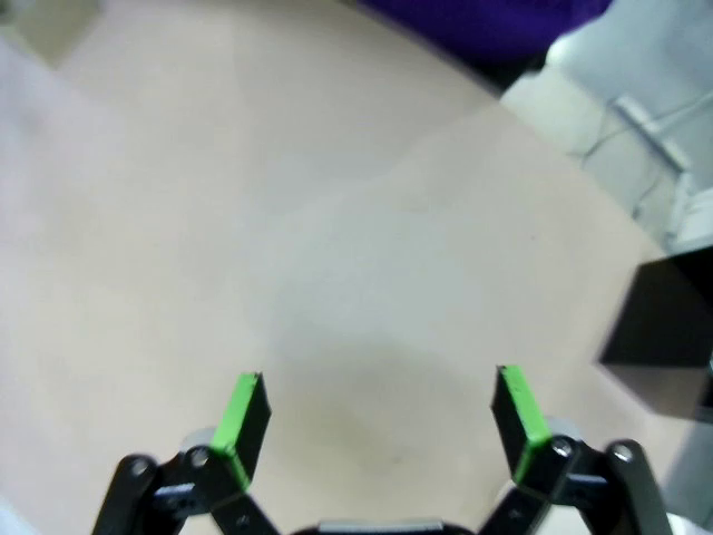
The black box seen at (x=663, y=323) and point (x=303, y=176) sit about 12.5 inches from each other.
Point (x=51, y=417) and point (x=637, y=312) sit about 20.8 inches from each other.
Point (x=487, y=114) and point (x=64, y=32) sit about 18.3 inches from each other.
